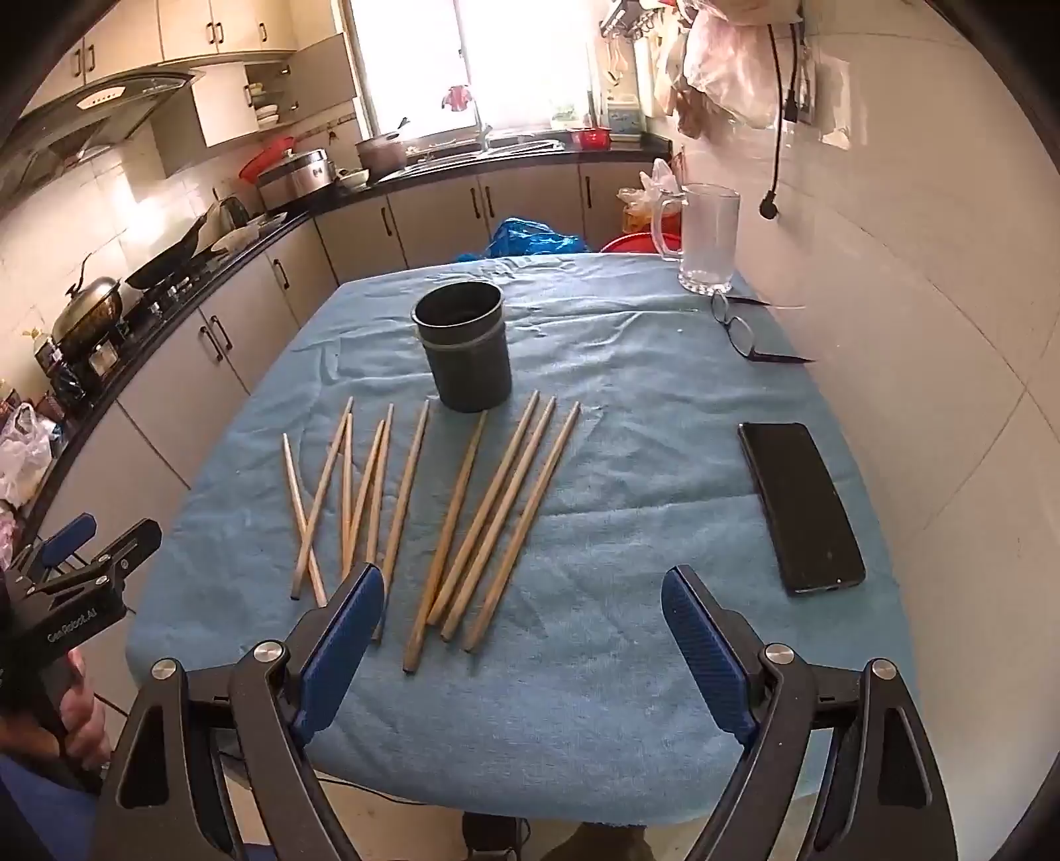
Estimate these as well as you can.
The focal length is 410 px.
1. If the black phone were pushed to the left in the image, would it end up nearer the photo's centre?
(A) no
(B) yes
(B) yes
2. Does the right half of the photo contain less or more of the black phone than the left half?
(A) less
(B) more
(B) more
